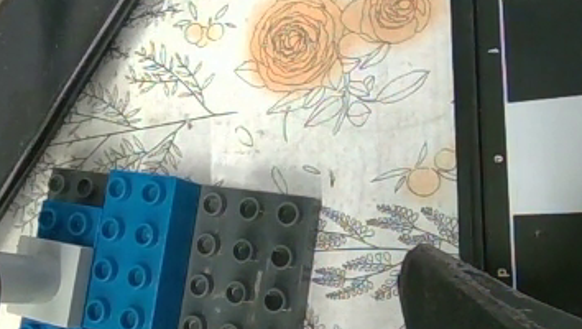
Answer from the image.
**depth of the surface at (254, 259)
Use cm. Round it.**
27cm, roughly.

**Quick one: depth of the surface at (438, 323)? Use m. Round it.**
Approximately 0.13m.

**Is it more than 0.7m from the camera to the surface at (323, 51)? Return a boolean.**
false

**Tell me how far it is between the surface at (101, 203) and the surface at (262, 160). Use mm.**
Approximately 72mm.

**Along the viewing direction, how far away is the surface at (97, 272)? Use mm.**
Its depth is about 268mm.

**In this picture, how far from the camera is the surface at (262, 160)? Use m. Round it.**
Roughly 0.29m from the viewpoint.

